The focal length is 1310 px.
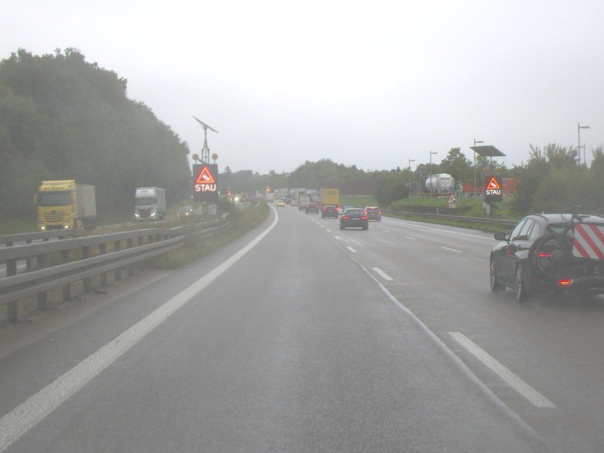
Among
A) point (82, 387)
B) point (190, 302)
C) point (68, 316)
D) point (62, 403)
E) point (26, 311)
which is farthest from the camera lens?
point (190, 302)

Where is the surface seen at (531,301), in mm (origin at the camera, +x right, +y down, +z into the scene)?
(3299, 1073, 18831)

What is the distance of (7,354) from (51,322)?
388 cm

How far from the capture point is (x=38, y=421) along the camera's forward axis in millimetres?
9421

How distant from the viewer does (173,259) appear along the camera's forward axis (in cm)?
3253

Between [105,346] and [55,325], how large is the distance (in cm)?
280

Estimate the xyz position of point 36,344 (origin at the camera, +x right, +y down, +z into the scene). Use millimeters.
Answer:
(-3018, 1330, 14932)

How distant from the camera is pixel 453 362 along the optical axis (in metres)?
13.1

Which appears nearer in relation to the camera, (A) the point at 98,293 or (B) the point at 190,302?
(B) the point at 190,302

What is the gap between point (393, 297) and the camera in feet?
73.4

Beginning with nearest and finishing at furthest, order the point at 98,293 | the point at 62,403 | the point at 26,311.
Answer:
the point at 62,403, the point at 26,311, the point at 98,293

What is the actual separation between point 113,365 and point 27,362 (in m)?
0.92

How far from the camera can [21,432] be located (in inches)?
352

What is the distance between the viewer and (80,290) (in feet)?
70.0

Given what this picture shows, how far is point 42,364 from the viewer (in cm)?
1289

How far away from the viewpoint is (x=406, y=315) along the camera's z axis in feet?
61.8

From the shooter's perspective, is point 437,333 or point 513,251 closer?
point 437,333

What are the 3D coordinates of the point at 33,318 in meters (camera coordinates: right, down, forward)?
(-3.71, 1.27, 18.19)

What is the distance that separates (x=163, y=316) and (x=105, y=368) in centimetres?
591

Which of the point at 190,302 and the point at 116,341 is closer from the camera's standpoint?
the point at 116,341

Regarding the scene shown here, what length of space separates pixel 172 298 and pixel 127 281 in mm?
4926

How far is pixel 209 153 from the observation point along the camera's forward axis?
72189 mm

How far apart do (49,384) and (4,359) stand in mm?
1996
